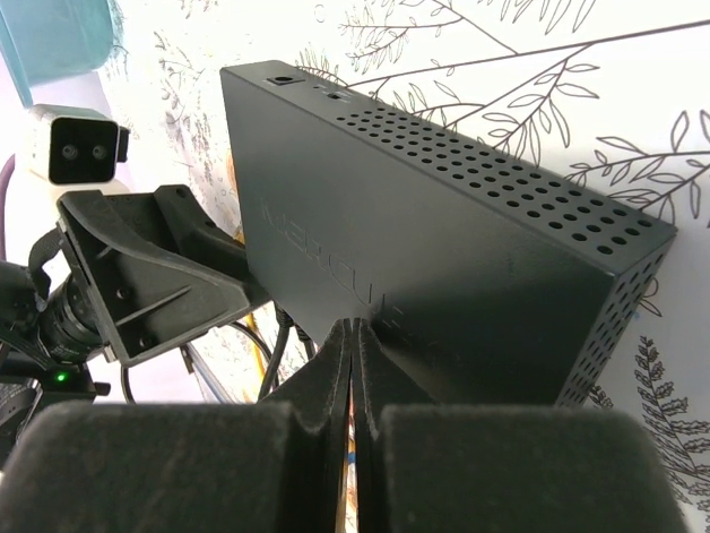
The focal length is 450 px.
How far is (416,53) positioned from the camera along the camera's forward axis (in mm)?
122

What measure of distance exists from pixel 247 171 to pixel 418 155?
0.09 meters

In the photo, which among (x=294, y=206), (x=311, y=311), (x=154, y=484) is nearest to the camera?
(x=154, y=484)

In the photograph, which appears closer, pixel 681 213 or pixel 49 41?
pixel 681 213

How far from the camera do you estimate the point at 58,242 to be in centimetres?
26.6

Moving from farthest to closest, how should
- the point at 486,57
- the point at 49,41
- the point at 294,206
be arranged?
the point at 49,41 → the point at 294,206 → the point at 486,57

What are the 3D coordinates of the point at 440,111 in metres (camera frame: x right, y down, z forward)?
(0.024, -0.043, 0.123)

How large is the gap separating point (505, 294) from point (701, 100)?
0.05 metres

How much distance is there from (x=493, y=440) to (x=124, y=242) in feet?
0.78

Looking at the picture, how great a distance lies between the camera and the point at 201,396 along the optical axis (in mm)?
811

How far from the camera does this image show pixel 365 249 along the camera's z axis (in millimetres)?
132

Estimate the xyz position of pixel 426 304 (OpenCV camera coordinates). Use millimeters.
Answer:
(19, 10, 118)

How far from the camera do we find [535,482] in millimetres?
30

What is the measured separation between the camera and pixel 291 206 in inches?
6.34

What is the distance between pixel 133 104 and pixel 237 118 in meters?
0.31

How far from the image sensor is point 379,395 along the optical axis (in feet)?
0.28

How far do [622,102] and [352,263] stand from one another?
0.08m

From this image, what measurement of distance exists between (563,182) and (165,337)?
209mm

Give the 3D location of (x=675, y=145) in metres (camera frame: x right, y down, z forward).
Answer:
(0.059, -0.022, 0.081)

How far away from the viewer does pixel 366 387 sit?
0.09m

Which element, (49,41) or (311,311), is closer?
(311,311)

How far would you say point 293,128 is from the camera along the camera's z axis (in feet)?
0.46
